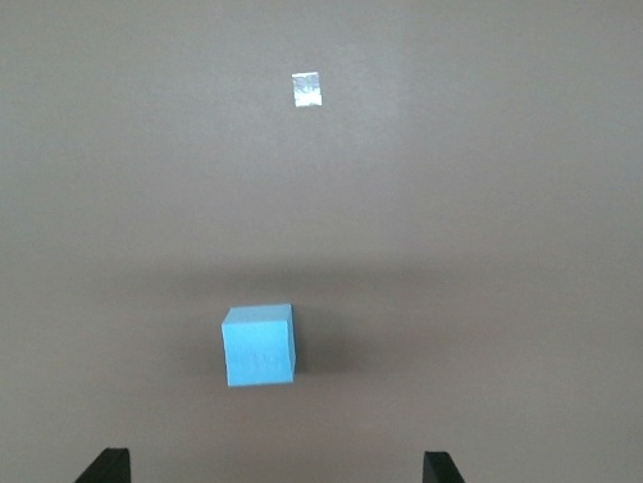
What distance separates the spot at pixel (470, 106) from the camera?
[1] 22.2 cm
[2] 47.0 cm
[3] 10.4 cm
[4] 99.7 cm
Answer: 2
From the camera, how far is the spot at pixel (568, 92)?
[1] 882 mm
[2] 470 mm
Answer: 2
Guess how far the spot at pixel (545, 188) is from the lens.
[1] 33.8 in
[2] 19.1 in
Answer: 2
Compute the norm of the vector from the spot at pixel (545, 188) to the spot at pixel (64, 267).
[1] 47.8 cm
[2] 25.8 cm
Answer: 1
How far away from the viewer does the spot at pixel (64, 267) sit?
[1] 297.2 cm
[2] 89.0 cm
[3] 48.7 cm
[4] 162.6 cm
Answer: 3
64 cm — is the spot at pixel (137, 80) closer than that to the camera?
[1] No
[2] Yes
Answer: 2
